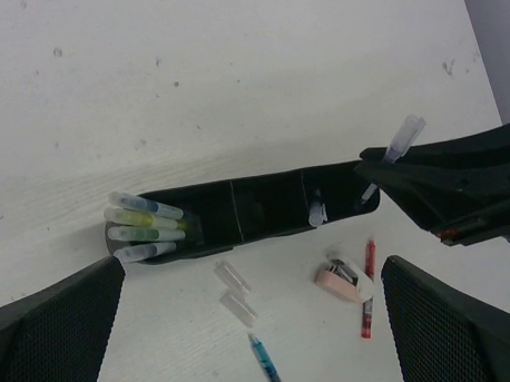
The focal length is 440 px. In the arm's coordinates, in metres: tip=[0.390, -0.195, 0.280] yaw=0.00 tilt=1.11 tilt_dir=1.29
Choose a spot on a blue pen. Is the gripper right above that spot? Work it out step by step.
Blue pen: pixel (260, 351)
Going straight down, the gripper lands at: (106, 289)
Gap right in the picture ≈ 0.153 m
Gap up in the picture ≈ -0.060 m
Picture right, in the arm's axes = (cos(yaw), sin(yaw)) = (cos(0.00), sin(0.00)) = (1.000, 0.000)
Picture up, in the arm's axes = (-sin(yaw), cos(yaw)) = (0.000, 1.000)
Move = gap right × picture right + gap up × picture up = 0.153 × (1.000, 0.000) + (-0.060) × (0.000, 1.000) = (0.153, -0.060) m
Target = tip + move = (0.390, -0.195) + (0.153, -0.060) = (0.543, -0.255) m
Distance to move = √(0.153² + (-0.060)²) = 0.164 m
Lined up (within 0.02 m)? 0.164 ≥ 0.02, so no
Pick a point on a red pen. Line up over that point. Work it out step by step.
Red pen: pixel (371, 243)
Going straight down, the gripper lands at: (106, 289)
Gap right in the picture ≈ 0.305 m
Gap up in the picture ≈ 0.059 m
Picture right, in the arm's axes = (cos(yaw), sin(yaw)) = (cos(0.00), sin(0.00)) = (1.000, 0.000)
Picture up, in the arm's axes = (-sin(yaw), cos(yaw)) = (0.000, 1.000)
Move = gap right × picture right + gap up × picture up = 0.305 × (1.000, 0.000) + 0.059 × (0.000, 1.000) = (0.305, 0.059) m
Target = tip + move = (0.390, -0.195) + (0.305, 0.059) = (0.695, -0.136) m
Distance to move = √(0.305² + 0.059²) = 0.311 m
Already lined up (within 0.02 m)? 0.311 ≥ 0.02, so no
